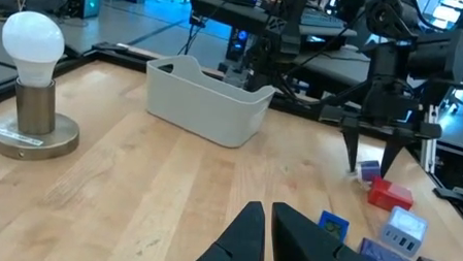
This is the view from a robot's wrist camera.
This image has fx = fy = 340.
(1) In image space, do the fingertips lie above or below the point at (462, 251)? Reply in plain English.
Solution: In the photo, the fingertips are above the point at (462, 251).
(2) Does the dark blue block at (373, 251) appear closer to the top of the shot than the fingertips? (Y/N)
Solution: N.
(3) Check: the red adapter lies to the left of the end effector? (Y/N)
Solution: N
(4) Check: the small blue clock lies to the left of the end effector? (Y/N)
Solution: N
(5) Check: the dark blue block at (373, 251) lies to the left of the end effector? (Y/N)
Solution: N
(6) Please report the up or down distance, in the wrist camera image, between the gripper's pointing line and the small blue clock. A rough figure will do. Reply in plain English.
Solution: It's 16 cm down.
